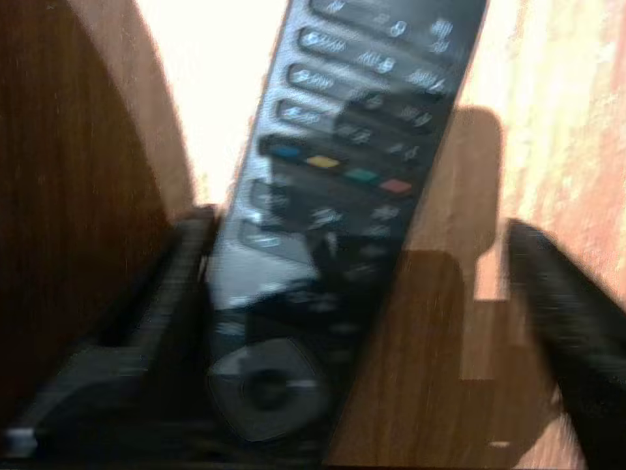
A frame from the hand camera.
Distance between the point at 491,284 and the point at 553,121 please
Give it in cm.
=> About 5 cm, straight-line.
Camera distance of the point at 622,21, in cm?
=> Somewhere near 11 cm.
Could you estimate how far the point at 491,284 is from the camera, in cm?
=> 13 cm.
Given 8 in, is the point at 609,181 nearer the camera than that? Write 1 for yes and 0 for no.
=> 1
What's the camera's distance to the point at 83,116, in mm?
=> It's roughly 116 mm from the lens.
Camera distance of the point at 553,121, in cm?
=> 12 cm.
